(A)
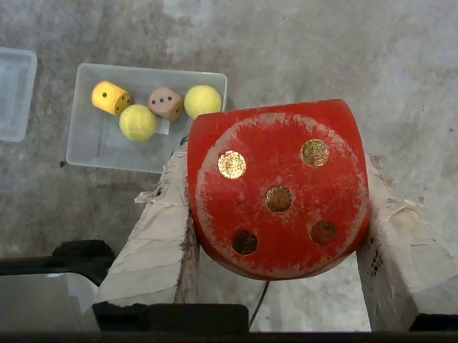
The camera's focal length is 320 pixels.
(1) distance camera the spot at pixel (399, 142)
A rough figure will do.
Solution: roughly 56 centimeters
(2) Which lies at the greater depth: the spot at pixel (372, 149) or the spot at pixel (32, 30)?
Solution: the spot at pixel (32, 30)
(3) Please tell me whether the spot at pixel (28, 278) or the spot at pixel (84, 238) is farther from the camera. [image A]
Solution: the spot at pixel (84, 238)
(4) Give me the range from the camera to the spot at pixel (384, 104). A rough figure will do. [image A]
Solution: roughly 57 centimeters
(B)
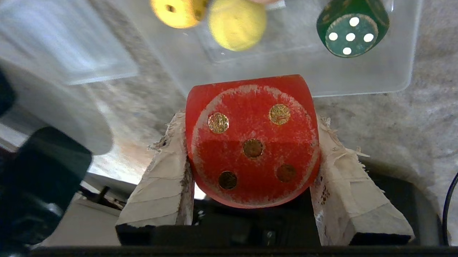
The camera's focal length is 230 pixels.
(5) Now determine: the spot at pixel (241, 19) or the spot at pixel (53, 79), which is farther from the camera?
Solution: the spot at pixel (53, 79)
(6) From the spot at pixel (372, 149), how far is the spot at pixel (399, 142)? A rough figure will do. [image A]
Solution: roughly 5 centimeters
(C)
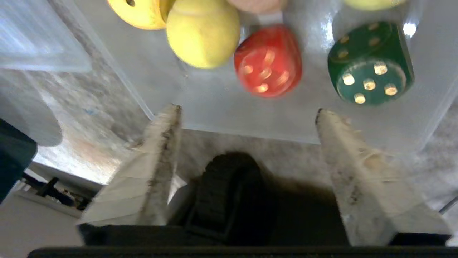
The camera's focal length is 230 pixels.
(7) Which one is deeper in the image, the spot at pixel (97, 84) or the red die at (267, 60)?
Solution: the spot at pixel (97, 84)
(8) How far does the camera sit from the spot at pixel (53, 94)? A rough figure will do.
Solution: roughly 49 centimeters
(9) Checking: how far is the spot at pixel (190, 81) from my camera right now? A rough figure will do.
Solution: roughly 31 centimeters
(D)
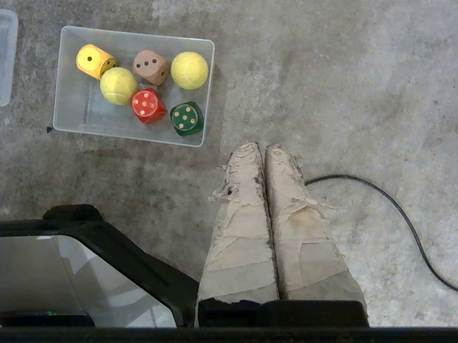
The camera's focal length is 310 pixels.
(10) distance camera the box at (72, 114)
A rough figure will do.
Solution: roughly 61 centimeters
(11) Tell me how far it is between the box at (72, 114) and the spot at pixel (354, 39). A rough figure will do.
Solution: roughly 56 centimeters
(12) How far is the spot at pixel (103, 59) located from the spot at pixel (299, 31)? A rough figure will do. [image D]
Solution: roughly 36 centimeters
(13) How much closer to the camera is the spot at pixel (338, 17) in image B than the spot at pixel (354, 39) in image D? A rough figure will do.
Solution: 35 centimeters
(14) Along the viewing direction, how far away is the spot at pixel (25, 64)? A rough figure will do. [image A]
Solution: roughly 66 centimeters
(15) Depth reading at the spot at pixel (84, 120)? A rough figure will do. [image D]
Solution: roughly 61 centimeters
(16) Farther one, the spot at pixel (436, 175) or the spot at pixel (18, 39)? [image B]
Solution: the spot at pixel (18, 39)
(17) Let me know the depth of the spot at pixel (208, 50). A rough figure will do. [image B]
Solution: roughly 36 centimeters
